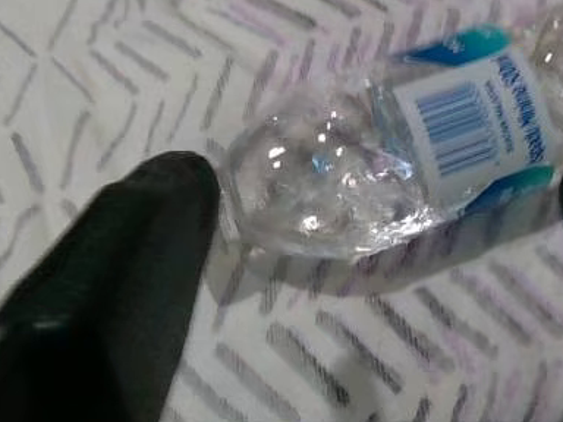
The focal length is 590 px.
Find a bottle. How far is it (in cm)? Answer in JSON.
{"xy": [465, 123], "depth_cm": 16.8}
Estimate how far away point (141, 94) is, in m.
0.240
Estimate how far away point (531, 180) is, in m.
0.181
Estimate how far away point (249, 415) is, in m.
0.187
